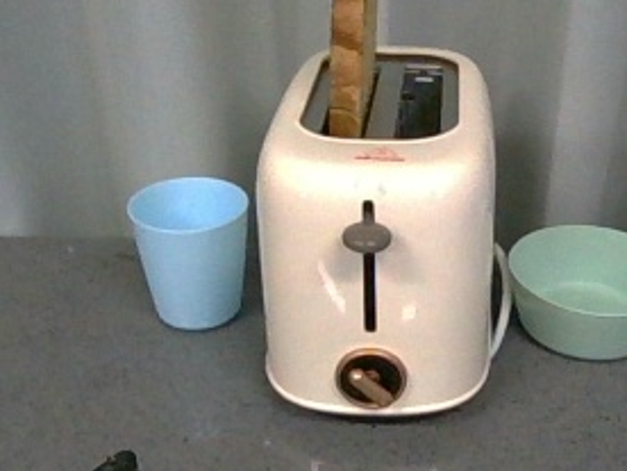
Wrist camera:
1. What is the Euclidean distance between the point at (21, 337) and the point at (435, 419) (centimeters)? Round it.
About 29 cm.
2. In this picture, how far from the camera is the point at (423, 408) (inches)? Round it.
Approximately 20 in.
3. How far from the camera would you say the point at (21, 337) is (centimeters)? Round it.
Depth: 63 cm.
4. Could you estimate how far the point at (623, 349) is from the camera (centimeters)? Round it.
Its depth is about 58 cm.
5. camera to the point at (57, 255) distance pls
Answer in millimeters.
Depth: 737 mm.
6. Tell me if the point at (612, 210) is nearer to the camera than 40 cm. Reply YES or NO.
NO
